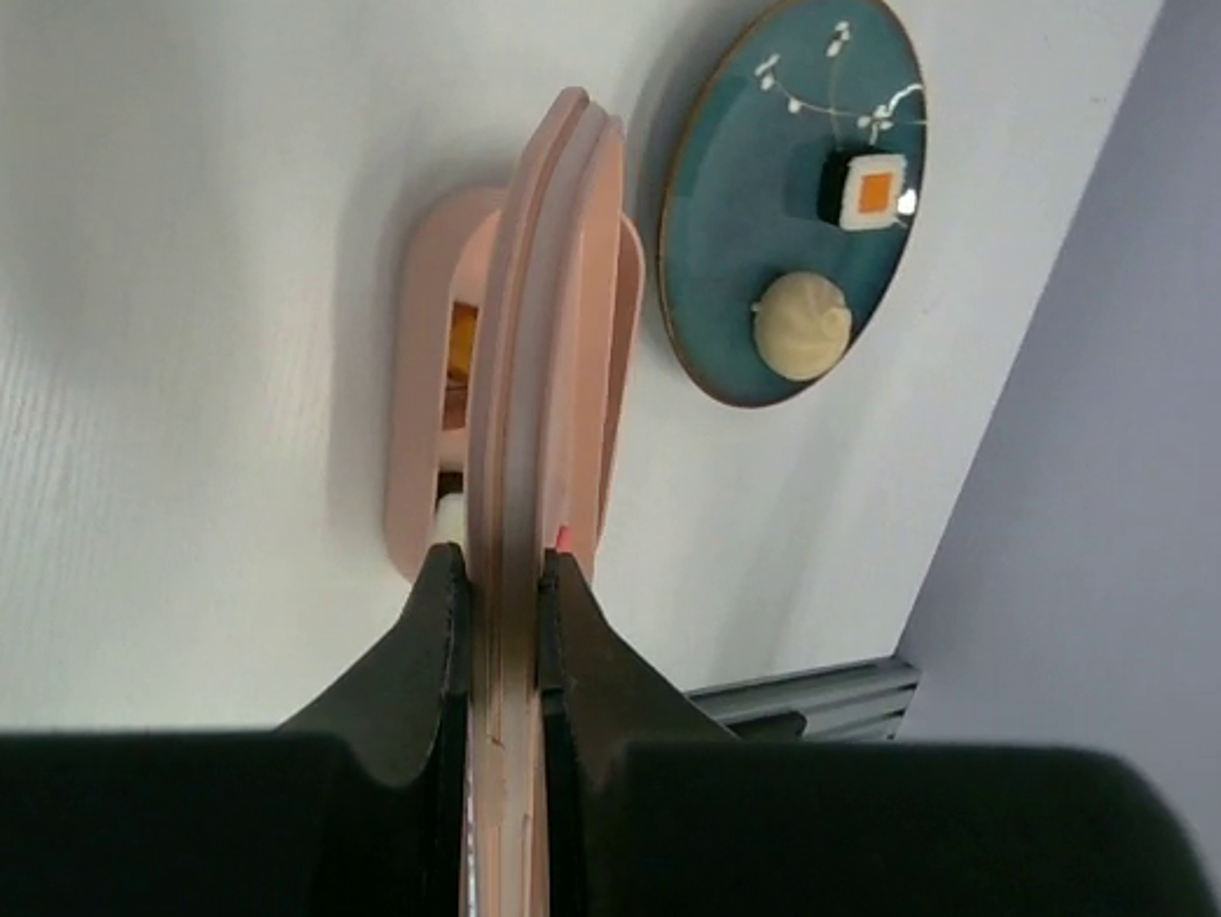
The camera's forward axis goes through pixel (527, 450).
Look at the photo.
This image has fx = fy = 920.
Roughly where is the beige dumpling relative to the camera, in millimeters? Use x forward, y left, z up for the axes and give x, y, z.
[488, -146, 67]
